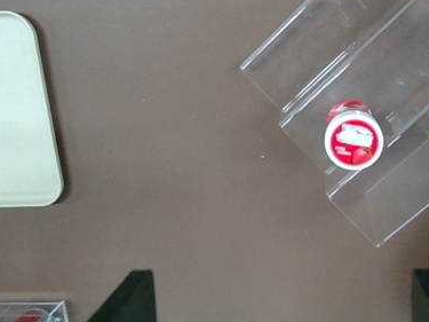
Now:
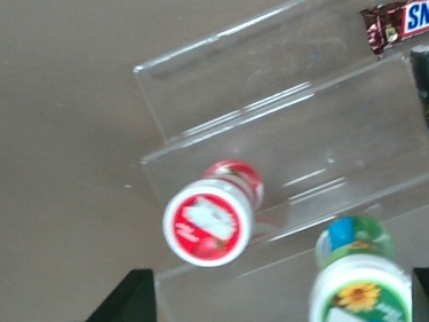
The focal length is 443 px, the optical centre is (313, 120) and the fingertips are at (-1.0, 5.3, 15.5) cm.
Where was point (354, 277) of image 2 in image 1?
out of view
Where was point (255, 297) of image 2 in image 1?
[399, 181]
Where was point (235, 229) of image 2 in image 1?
[373, 137]
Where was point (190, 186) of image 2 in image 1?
[332, 120]
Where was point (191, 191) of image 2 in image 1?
[336, 123]
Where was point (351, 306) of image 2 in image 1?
out of view
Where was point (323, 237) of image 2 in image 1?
out of view
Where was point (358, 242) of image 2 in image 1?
out of view
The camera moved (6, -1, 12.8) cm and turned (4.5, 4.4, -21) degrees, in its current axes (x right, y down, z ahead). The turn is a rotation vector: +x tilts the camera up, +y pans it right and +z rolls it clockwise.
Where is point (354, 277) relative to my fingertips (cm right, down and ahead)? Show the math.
In image 1: out of view, so can't triangulate
Depth by eye: about 22.0 cm
Right of the camera = (x - centre x) * depth / focal length = (354 - 313) * 22.0 / 443 = 2.0 cm
Down from the camera = (y - centre y) * depth / focal length = (277 - 120) * 22.0 / 443 = 7.8 cm
Offset = (right, down, depth) - fingertips = (2.0, 7.8, 22.0) - (-1.0, 5.3, 15.5) = (3.0, 2.5, 6.5) cm
Between the fingers? no
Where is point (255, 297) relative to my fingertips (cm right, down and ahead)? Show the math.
In image 1: (399, 181)
Lens distortion: small
Corrected for the turn = (399, 181) rotated by (-4.5, -4.4, 21) degrees = (332, 236)
Disparity in x = 332 - 255 = 77 px
Pixels from centre = 332 - 313 = 19 px
Depth = (focal length * move right - pixels from centre * move ahead) / disparity = (443 * 6 - 19 * 12.8) / 77 = (2658 - 243.2) / 77 = 2414.8 / 77 = 31.4 cm
Right of the camera = (x - centre x) * depth / focal length = (255 - 313) * 31.4 / 443 = -4.1 cm
Down from the camera = (y - centre y) * depth / focal length = (297 - 120) * 31.4 / 443 = 12.5 cm
Offset = (right, down, depth) - fingertips = (-4.1, 12.5, 31.4) - (-1.0, 5.3, 15.5) = (-3.1, 7.2, 15.9) cm
Between the fingers? no
